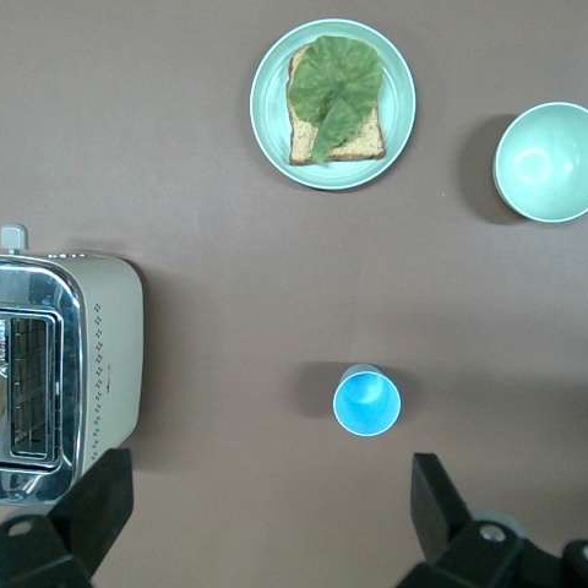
Are my finger tips less than 50 centimeters off from the toaster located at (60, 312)? (Y/N)
Y
